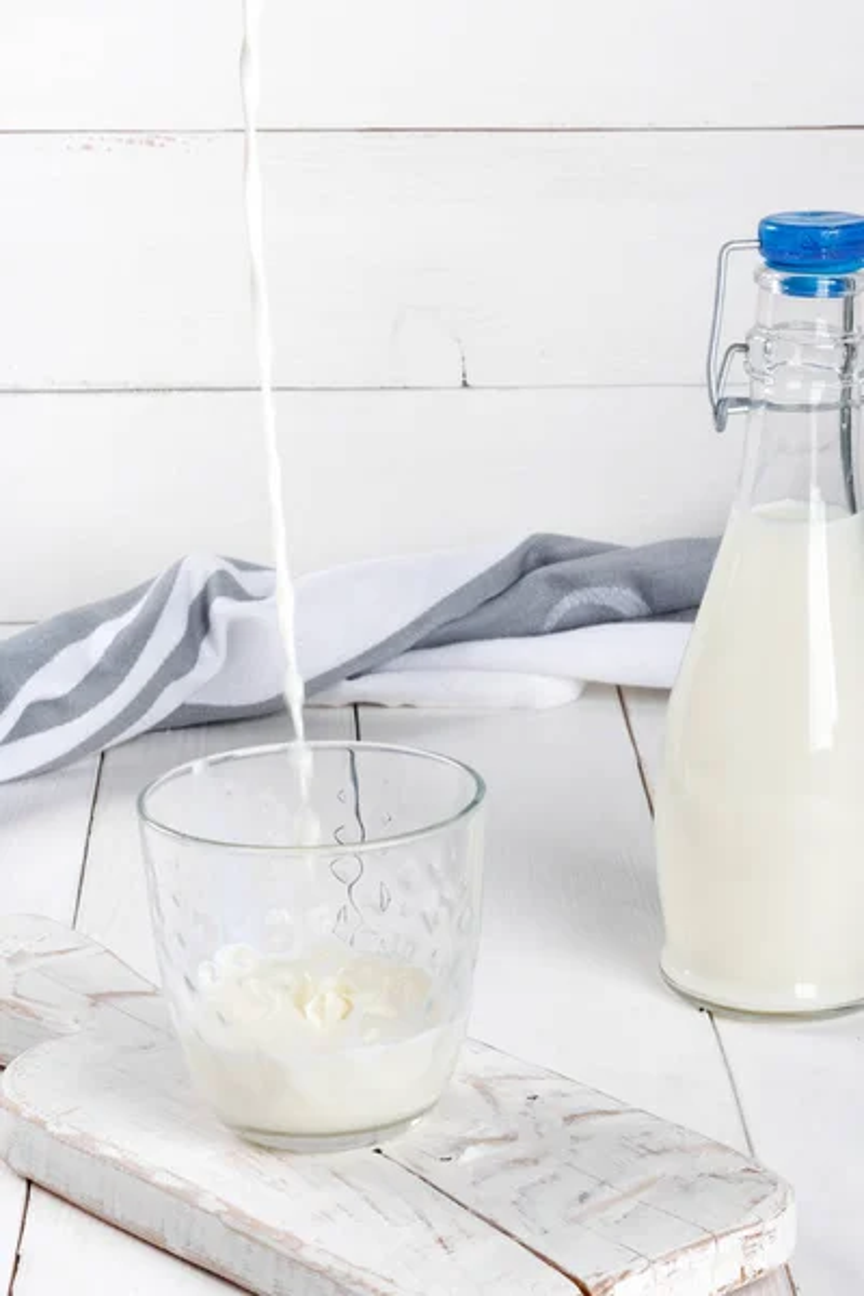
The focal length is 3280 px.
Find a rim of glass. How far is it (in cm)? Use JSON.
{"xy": [318, 748], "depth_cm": 87.0}
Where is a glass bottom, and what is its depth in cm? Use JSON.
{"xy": [327, 1139], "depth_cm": 80.3}
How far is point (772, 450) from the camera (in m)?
0.897
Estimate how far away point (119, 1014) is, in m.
0.884
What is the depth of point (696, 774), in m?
0.914
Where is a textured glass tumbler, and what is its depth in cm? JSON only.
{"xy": [316, 934], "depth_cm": 82.3}
